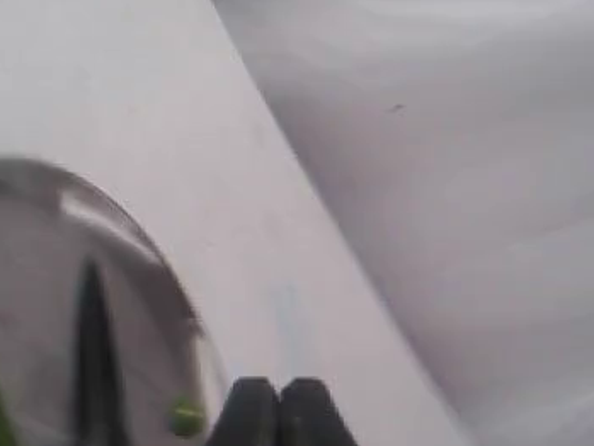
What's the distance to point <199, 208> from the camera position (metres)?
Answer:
0.624 m
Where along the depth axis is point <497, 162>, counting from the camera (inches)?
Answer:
32.8 in
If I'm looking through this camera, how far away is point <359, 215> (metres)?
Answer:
0.887 m
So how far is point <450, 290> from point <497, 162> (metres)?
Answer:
0.163 m
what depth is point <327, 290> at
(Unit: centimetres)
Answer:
86.2 cm
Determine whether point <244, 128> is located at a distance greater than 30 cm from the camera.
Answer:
yes
